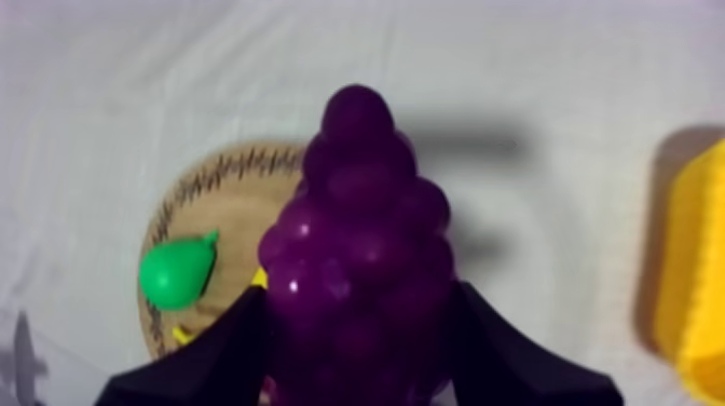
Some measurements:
Using depth, how far is pixel <493, 292> from pixel <427, 154> (mm)? No need to be exact. Around 133 millimetres
Which is nearer to us in this shot, pixel <493, 292> or pixel <219, 27>? Pixel <493, 292>
Can you tell me which is farther away, pixel <625, 269> or pixel <68, 301>? Pixel <68, 301>
Distance between pixel <625, 269> and pixel <281, 204> please
Give it in mm. No need to be exact. Around 324 millimetres
How much distance separates the camera from pixel <427, 154> (mm)? No need to be exact. Around 366 millimetres
Can you tell how far pixel <675, 235> is from the camera (mm)? No need to be exact. Around 295 millimetres
Pixel <281, 204> — depth (mm)? No need to be exact. Around 383 millimetres
